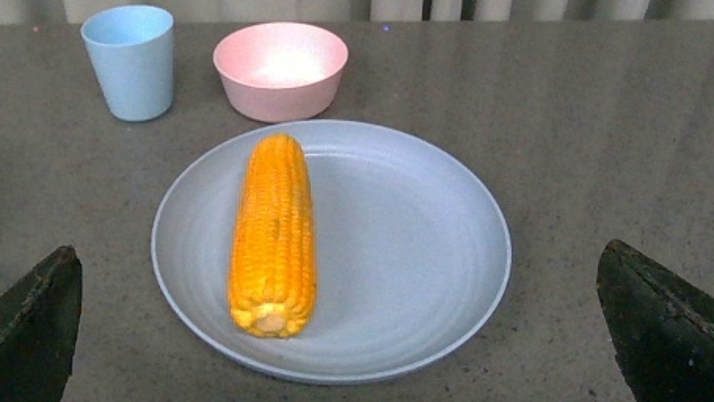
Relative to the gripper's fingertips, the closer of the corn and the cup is the corn.
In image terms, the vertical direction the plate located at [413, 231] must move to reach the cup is up.
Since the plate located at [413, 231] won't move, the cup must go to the right in the image to meet it.
